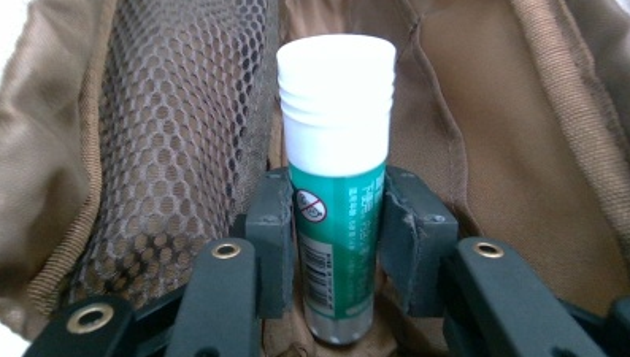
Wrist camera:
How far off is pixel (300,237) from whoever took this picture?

about 3.8 inches

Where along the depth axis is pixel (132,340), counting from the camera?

about 2.2 inches

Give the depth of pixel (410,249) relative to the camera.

about 3.1 inches

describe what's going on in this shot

A dark gripper has its two jaws on either side of an upright glue stick with a white cap and a green label. Behind it is the inside of an open brown fabric bag, with a mesh panel on the left and smooth fabric on the right.

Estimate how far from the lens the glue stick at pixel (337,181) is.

about 3.3 inches

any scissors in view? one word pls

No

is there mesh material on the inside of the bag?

Yes, on the left side.

